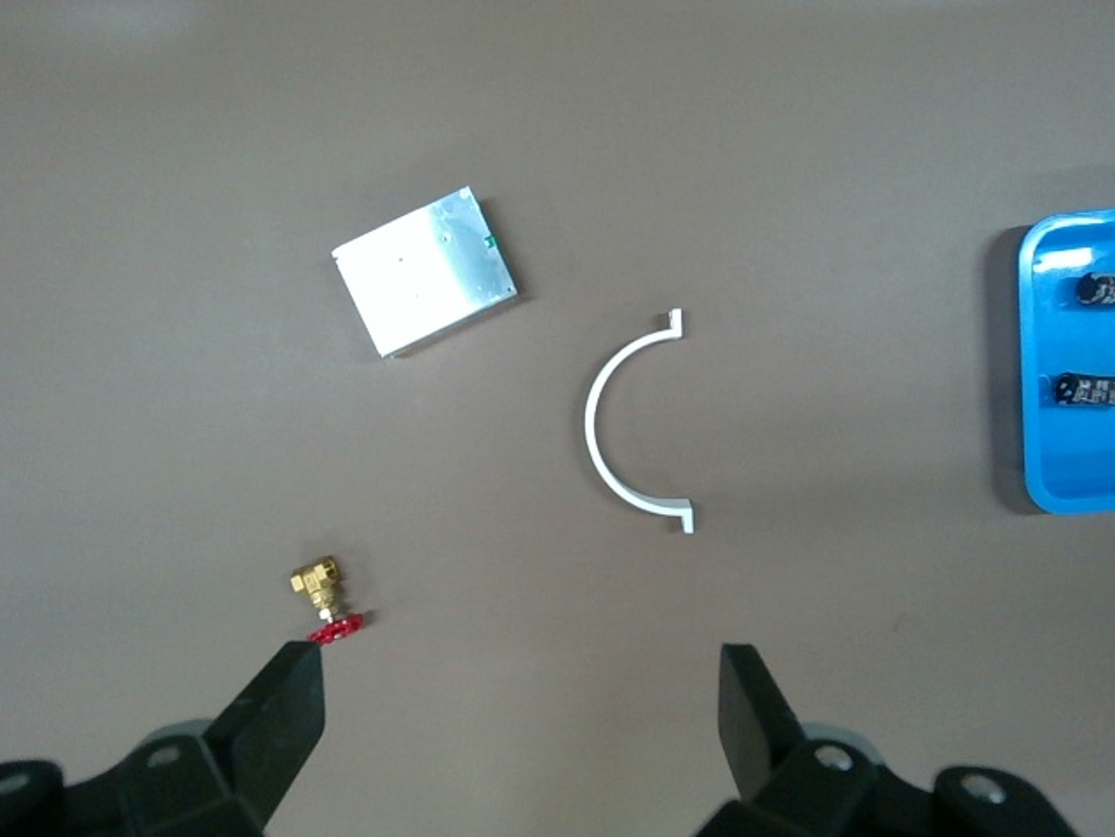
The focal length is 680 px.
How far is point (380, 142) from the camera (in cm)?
60.0
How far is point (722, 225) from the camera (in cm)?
60.6
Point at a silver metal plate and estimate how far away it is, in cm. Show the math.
Pixel: (420, 274)
Edge pixels: (356, 305), (496, 239)
Span in the image = sqrt((496 - 356)^2 + (305 - 239)^2) = 155 px
Physical span ≈ 13.2 cm
Depth = focal length * physical span / span in the image = 680 * 13.2 / 155 = 57.9 cm
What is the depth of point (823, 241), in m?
0.607
